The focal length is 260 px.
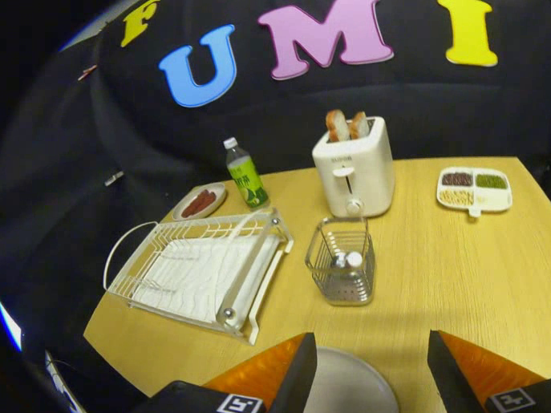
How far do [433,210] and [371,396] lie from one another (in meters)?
0.38

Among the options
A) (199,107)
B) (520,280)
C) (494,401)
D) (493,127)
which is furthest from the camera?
(199,107)

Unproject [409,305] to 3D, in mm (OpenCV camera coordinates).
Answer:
(164, 147, 281)

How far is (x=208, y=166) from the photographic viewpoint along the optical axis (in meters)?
0.99

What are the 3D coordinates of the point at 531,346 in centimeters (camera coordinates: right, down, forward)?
(26.7, 18.0, 14.3)

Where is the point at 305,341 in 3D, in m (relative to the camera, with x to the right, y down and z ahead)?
(0.011, 0.083, 0.126)

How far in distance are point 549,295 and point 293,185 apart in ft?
2.08

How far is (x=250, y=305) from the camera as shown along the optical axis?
380 mm

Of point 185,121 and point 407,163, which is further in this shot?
point 185,121

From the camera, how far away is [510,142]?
21.03 inches

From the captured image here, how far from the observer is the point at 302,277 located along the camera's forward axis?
41.0 centimetres

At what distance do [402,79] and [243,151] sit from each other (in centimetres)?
45.4

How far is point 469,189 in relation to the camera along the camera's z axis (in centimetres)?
40.3

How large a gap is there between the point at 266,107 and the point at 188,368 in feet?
2.48

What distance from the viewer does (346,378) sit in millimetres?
227

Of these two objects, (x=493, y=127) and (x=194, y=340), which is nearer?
(x=194, y=340)

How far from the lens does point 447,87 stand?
0.53 m

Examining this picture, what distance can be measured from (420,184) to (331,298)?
1.162ft

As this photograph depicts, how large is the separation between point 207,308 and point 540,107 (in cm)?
103.7

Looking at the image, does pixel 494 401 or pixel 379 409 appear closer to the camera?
pixel 494 401

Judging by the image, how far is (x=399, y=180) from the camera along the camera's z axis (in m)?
0.54

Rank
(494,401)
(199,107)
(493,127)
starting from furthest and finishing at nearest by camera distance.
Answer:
(199,107), (493,127), (494,401)

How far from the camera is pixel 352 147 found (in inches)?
16.20
